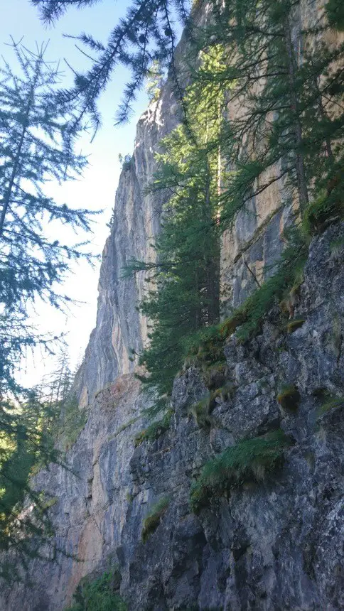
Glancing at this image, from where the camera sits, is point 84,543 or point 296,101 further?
point 84,543

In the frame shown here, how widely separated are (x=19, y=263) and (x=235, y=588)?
814 centimetres

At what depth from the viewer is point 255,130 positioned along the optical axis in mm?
9508

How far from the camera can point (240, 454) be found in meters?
6.91

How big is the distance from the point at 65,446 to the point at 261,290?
84.9 feet

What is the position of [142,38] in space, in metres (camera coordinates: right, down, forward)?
(-0.26, -2.38, 3.89)

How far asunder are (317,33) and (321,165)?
2372mm

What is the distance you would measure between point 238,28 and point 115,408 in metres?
24.0

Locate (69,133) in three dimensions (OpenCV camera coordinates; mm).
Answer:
(-958, -1601, 4078)

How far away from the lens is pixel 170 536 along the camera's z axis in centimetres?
884

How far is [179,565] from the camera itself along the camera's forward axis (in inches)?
320

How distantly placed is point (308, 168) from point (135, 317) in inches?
902

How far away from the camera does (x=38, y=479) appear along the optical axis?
30719mm

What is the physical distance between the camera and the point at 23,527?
35.9 feet

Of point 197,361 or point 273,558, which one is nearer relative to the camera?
point 273,558

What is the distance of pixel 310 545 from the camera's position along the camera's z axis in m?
5.29

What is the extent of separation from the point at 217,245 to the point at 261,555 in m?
11.1

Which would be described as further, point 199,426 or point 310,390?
point 199,426

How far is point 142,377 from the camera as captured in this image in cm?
1491

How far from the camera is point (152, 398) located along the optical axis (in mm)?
22969

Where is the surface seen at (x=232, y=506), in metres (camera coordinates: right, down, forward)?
(0.97, 3.24, 7.07)

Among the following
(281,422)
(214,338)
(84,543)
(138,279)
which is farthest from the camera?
(138,279)

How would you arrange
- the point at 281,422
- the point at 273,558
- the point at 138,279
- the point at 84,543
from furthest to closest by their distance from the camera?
1. the point at 138,279
2. the point at 84,543
3. the point at 281,422
4. the point at 273,558
